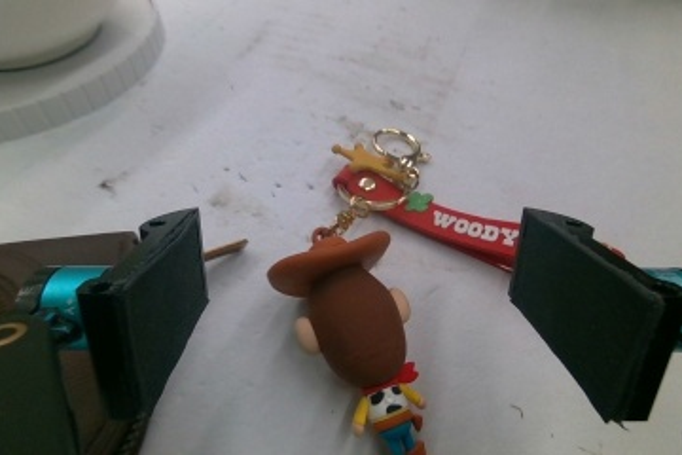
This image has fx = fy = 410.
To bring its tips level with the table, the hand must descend 3.8 cm.
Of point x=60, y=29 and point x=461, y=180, point x=60, y=29 is higher.
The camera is 13.2 cm above the table.
